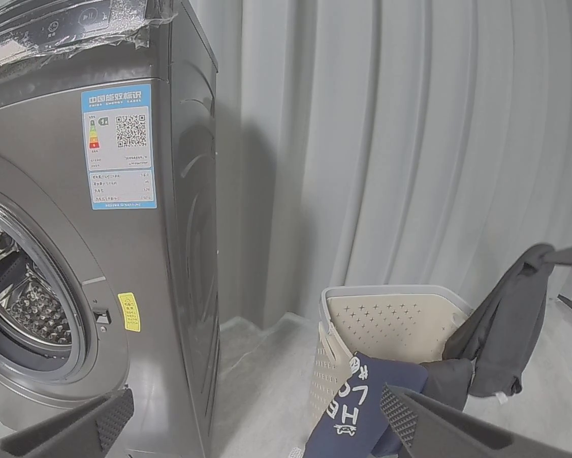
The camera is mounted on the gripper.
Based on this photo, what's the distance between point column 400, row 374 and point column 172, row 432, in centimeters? 40.3 cm
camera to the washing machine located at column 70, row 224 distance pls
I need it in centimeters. 22.2 cm
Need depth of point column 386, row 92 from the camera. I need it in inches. 31.0 in
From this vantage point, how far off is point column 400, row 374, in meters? 0.371 m
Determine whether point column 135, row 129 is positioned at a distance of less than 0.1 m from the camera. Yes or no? no
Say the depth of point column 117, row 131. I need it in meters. 0.201 m
